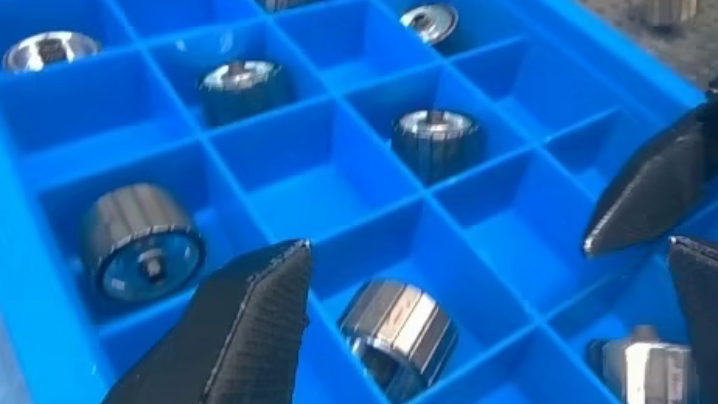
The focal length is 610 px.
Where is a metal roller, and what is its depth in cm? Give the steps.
Pixel: (145, 246)
Edges: (85, 261), (192, 225)
Size in the image = sqrt((192 - 85)^2 + (261 - 225)^2) = 113 px
Actual size ≈ 3.1 cm
Depth = focal length * actual size / size in the image = 610 * 3.1 / 113 = 16.7 cm
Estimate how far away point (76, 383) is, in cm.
12.0
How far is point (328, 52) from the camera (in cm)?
28.3
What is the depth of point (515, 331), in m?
0.185
